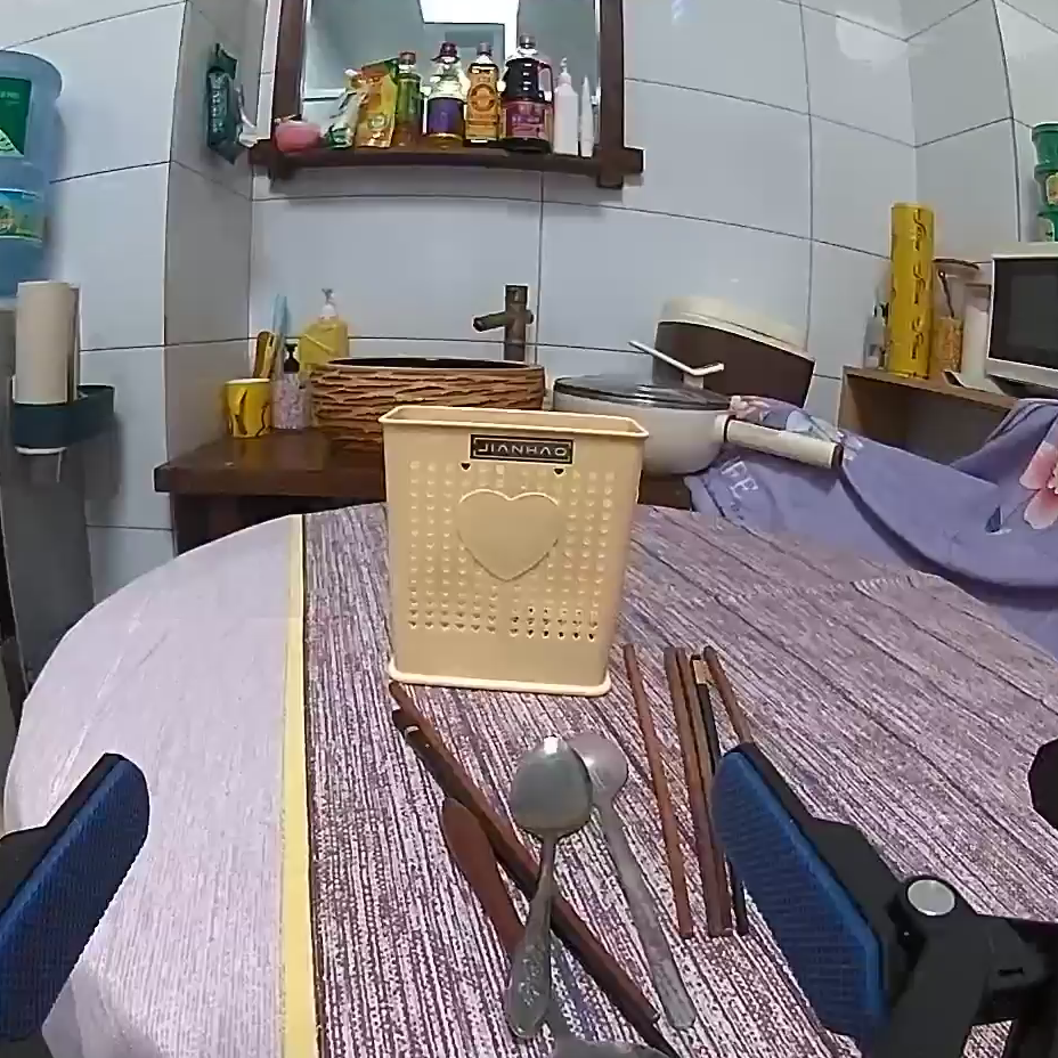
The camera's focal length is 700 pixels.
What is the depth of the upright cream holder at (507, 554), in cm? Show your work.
Real size ≈ 13.0 cm
Edge pixels: (389, 541), (626, 557)
Size in pixels = √((626 - 389)² + (557 - 541)²) = 238 px
Distance from the camera = focal length × real size / size in pixels = 700 × 13.0 / 238 = 38.2 cm
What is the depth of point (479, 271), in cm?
131.4
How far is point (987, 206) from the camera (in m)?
0.927
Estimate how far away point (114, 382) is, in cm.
102.1
